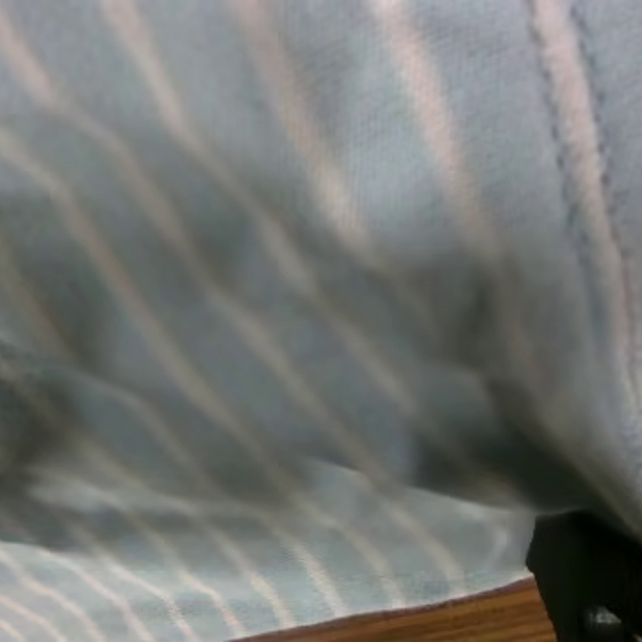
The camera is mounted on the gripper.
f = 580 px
**How far the fingers are from the striped fabric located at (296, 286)?
A) 4.5 centimeters
B) 2.1 centimeters**
A) 4.5 centimeters

